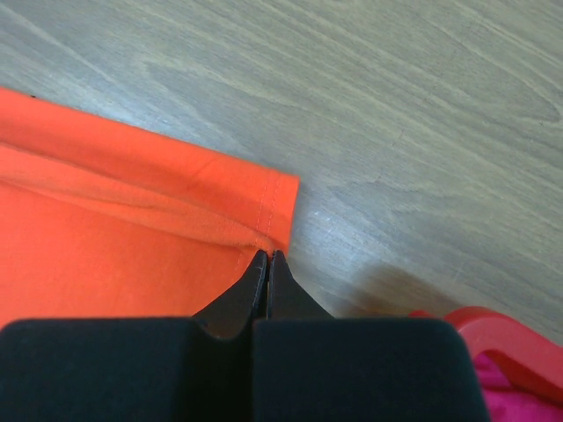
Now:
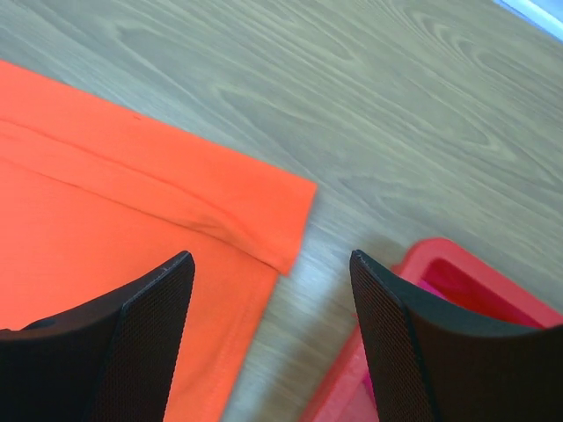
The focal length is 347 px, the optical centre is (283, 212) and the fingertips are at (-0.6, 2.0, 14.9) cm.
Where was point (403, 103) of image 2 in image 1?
[425, 64]
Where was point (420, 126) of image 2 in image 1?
[453, 98]
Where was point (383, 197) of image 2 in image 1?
[396, 211]
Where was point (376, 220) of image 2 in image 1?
[385, 245]
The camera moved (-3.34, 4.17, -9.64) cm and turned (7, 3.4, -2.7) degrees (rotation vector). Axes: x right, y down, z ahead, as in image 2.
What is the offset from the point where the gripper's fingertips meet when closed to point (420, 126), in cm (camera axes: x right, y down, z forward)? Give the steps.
Same point in image 1: (453, 98)
Lens distortion: small
Corrected for the turn = (453, 98) rotated by (-7, -3.4, 2.7) degrees = (427, 153)
Shift in y = 153 - 126 = 27 px
Pixels from centre = 153 - 212 = -59 px
Depth = (focal length * move down - pixels from centre * move ahead) / shift = (347 * 4.17 - (-59) * (-9.64)) / 27 = (1446.99 - 568.76) / 27 = 878.23 / 27 = 32.5 cm
Right of the camera: about 13.0 cm
Down from the camera: about -8.2 cm
Offset = (right, down, depth) - fingertips = (13.0, -8.2, 32.5) - (-0.6, 2.0, 14.9) = (13.6, -10.2, 17.6) cm
Would closing now pinch that exact spot? no
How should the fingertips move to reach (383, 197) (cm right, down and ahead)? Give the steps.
Same point in image 1: (396, 211)
Lens distortion: small
Corrected for the turn = (396, 211) rotated by (-7, -3.4, 2.7) degrees = (373, 258)
Shift in y = 258 - 197 = 61 px
Pixels from centre = 258 - 212 = 46 px
Depth = (focal length * move down - pixels from centre * move ahead) / shift = (347 * 4.17 - 46 * (-9.64)) / 61 = (1446.99 - (-443.44)) / 61 = 1890.43 / 61 = 31.0 cm
Right of the camera = (x - centre x) * depth / focal length = (383 - 283) * 31.0 / 347 = 8.9 cm
Down from the camera = (y - centre y) * depth / focal length = (197 - 212) * 31.0 / 347 = -1.3 cm
Offset = (right, down, depth) - fingertips = (8.9, -1.3, 31.0) - (-0.6, 2.0, 14.9) = (9.5, -3.3, 16.1) cm
Would closing now pinch that exact spot? no
